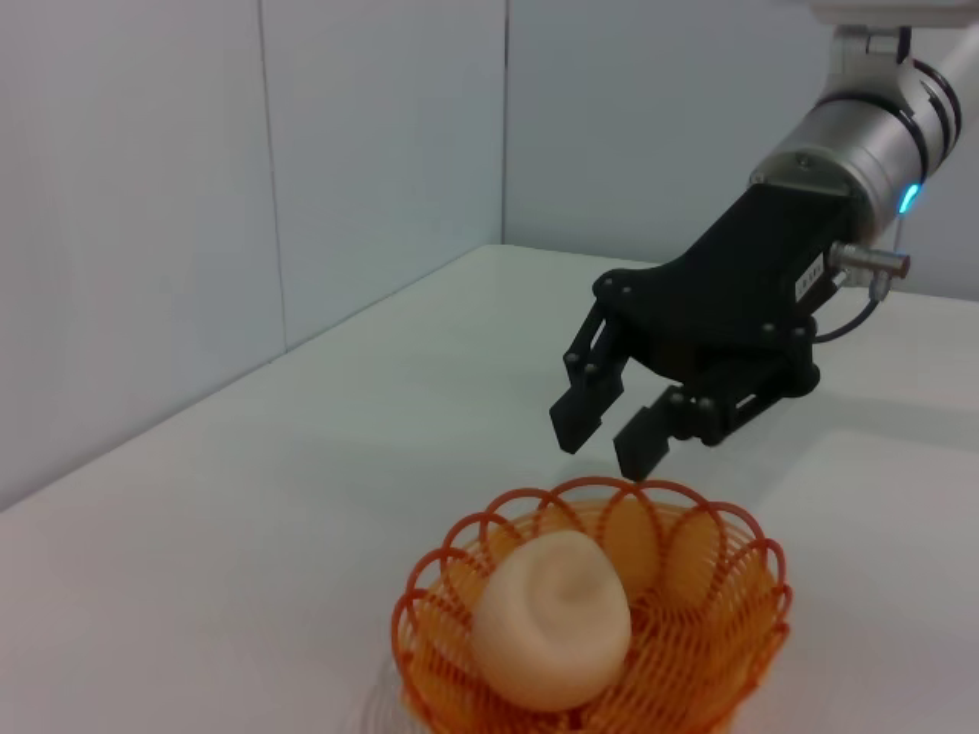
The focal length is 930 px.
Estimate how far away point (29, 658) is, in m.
0.377
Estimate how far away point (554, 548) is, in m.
0.356
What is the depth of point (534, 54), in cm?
90.5
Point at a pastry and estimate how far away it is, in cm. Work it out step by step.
Position in the image: (551, 620)
Edge pixels: (511, 554), (590, 699)
Apparent span = sqrt((590 - 511)^2 + (699 - 554)^2) = 165 px
True span ≈ 5.8 cm
Depth = focal length * true span / apparent span = 930 * 5.8 / 165 = 32.7 cm
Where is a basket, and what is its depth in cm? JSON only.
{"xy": [698, 673], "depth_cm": 36.0}
